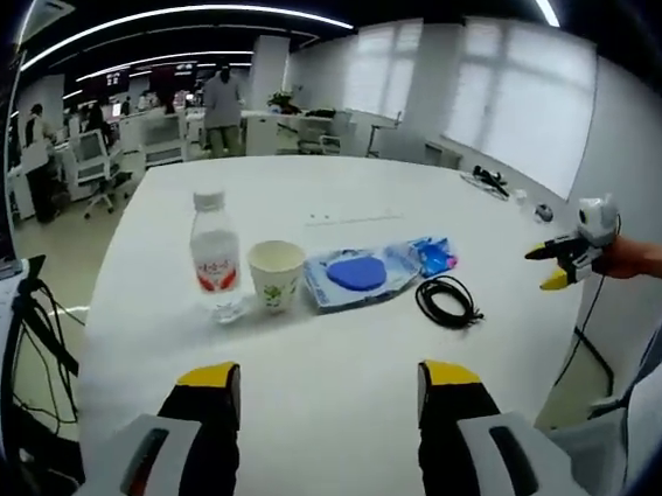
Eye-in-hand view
Between the blue disc @ (356,273) and the blue packet @ (430,257), the lens is nearest to the blue disc.
The picture puts the paper cup @ (276,273) at a depth of 282 millimeters.
The spot at pixel (288,305) lies at a distance from the blue packet @ (430,257) of about 321 millimeters.
Relative to the camera, the spot at pixel (404,127) sits at a depth of 3189 millimeters.
From where the picture was taken, the white table @ (333,446) is about 191 millimeters away.
The real-world distance between the spot at pixel (340,67) and the spot at pixel (152,388) is approximately 5441 millimeters.
